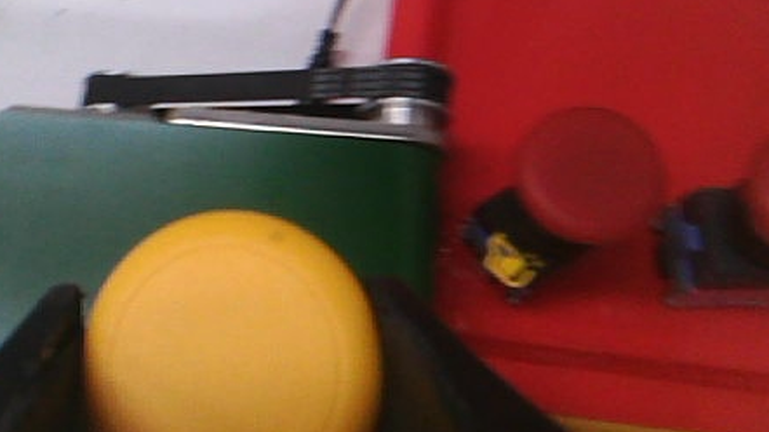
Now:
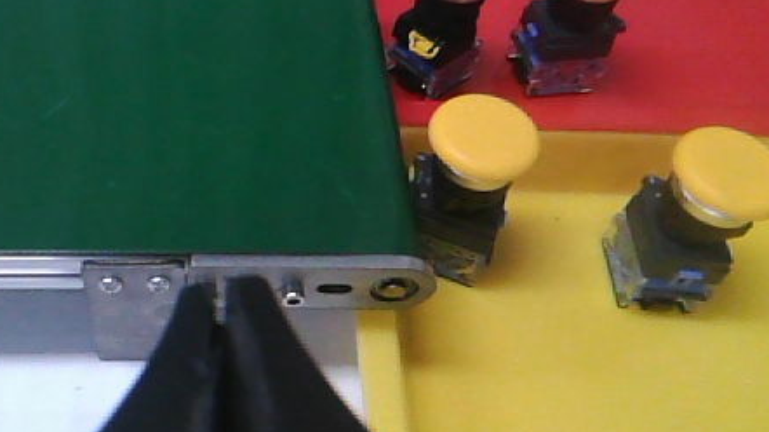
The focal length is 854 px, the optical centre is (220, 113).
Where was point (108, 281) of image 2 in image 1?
out of view
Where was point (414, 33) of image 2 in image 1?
[500, 240]
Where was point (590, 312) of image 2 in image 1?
out of view
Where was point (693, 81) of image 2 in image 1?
out of view
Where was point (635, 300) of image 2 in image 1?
out of view
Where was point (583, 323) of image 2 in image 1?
out of view
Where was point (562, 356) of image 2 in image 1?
out of view
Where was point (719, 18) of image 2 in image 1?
out of view
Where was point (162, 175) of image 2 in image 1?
out of view
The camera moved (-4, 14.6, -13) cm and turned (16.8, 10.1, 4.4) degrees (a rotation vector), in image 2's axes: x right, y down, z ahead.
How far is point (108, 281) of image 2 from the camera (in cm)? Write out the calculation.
Match in image 1: out of view, so can't triangulate
Depth by eye ≈ 27.7 cm
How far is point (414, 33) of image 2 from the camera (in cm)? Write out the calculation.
Match in image 1: (500, 240)
Lens distortion: small
Without the rotation = (500, 240) rotated by (-16.8, -10.1, -4.4) degrees = (376, 486)
Disparity in y = 486 - 33 = 453 px
Pixels from centre = 486 - 113 = 373 px
Depth = (focal length * move down - pixels from centre * move ahead) / disparity = (854 * 14.6 - 373 * (-13)) / 453 = (12468.4 - (-4849)) / 453 = 17317.4 / 453 = 38.2 cm
